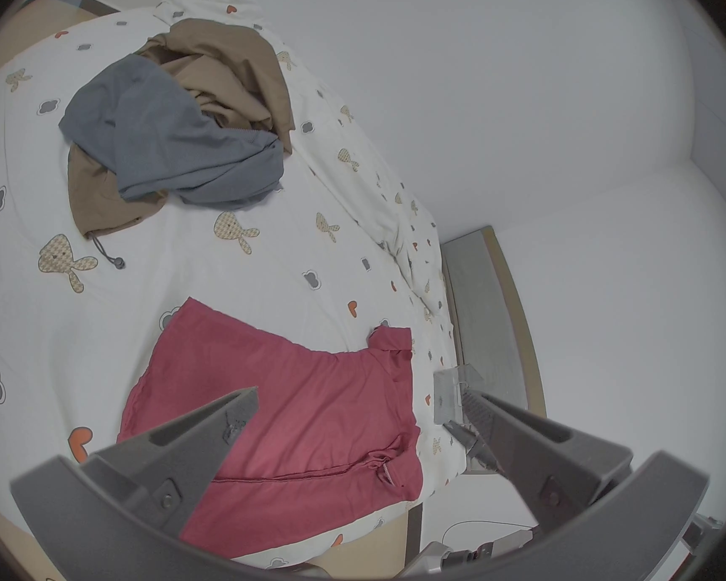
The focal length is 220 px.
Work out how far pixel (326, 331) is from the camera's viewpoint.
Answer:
44.0 cm
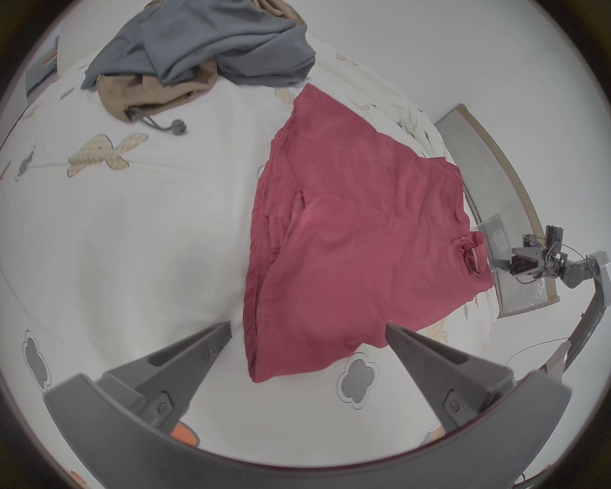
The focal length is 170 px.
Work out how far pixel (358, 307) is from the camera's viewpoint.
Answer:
12.0 cm
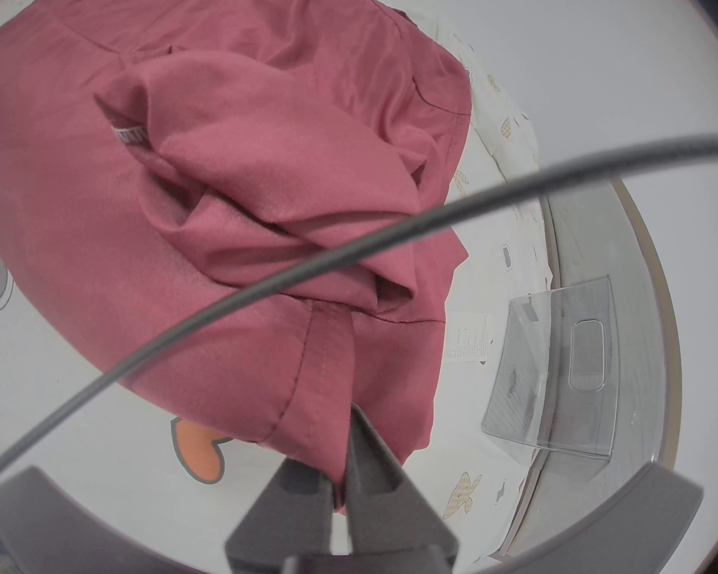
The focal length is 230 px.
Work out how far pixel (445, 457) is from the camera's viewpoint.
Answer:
18.3 cm
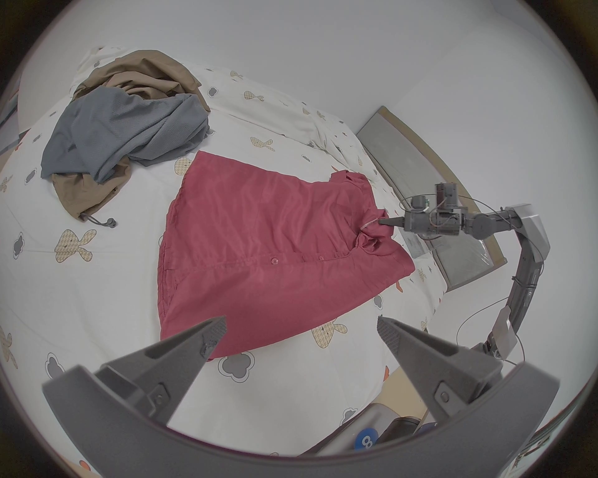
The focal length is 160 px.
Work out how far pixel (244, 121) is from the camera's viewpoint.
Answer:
48.6 cm
